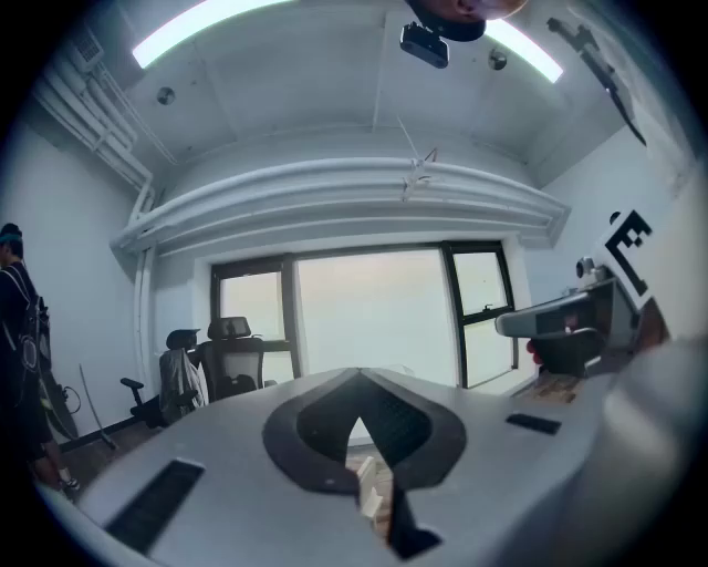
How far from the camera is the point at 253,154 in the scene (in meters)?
1.426

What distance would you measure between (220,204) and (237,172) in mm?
685

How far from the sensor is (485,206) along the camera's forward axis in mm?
1475

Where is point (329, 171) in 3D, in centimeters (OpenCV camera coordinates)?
(-16.9, -72.3, 95.3)

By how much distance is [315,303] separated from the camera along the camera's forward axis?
5.475ft

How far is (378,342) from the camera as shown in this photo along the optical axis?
63.85 inches

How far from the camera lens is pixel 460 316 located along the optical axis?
1619 mm

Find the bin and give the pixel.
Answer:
(371,488)

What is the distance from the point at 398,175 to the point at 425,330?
1474 millimetres

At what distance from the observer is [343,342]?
161.1cm

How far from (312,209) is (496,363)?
2.703m

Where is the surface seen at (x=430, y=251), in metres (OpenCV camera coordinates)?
(0.874, -0.358, 1.815)

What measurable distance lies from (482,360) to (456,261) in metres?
1.223

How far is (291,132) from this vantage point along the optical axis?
1488 millimetres

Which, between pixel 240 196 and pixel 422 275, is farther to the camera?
pixel 422 275

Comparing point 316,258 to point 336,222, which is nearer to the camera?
point 336,222

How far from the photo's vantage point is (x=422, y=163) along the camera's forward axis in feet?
3.060
